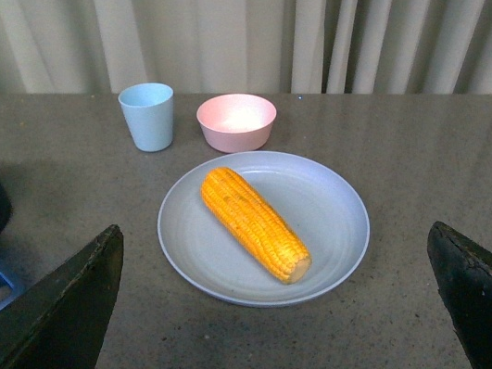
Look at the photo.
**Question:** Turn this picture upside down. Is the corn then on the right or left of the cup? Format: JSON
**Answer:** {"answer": "left"}

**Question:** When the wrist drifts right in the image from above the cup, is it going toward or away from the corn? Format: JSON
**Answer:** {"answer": "toward"}

